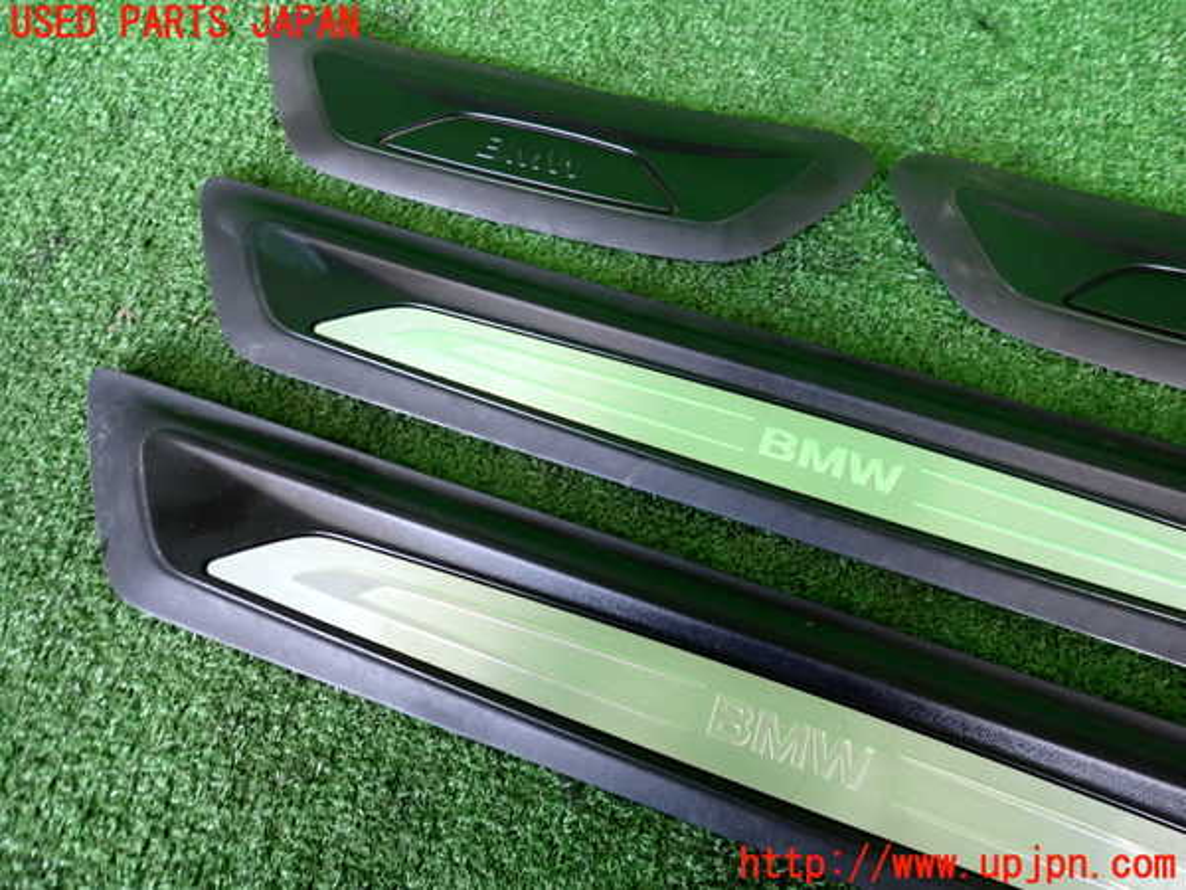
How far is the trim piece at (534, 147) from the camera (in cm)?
51.0
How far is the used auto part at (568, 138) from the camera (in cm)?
51.0
